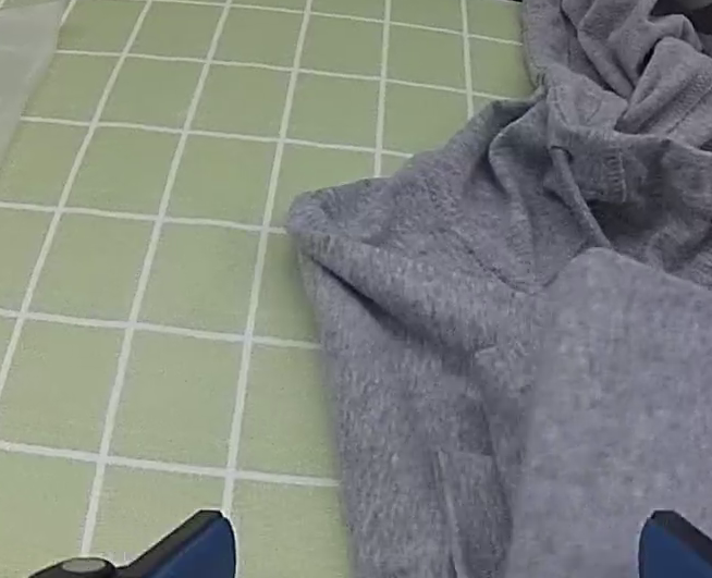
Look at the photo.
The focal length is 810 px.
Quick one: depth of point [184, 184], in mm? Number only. 297
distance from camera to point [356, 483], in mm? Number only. 220
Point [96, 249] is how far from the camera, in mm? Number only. 274
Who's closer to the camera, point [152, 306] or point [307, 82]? point [152, 306]
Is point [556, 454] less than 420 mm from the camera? Yes
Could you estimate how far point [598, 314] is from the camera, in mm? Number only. 189
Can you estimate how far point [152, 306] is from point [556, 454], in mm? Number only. 145
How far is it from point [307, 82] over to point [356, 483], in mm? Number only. 189
